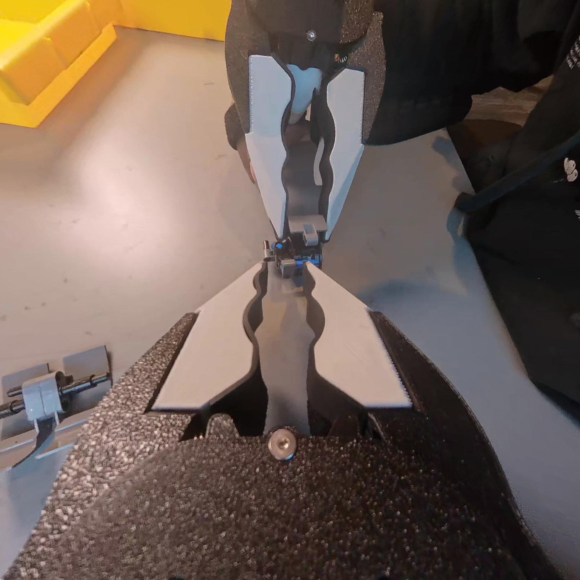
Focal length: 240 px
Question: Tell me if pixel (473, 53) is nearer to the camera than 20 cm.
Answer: No.

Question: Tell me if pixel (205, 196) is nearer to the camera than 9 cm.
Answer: No.

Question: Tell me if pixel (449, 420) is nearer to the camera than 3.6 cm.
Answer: No.

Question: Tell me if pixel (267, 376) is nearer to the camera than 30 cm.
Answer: Yes.

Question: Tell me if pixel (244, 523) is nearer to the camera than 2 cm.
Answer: No.

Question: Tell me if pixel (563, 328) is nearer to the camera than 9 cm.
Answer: No.

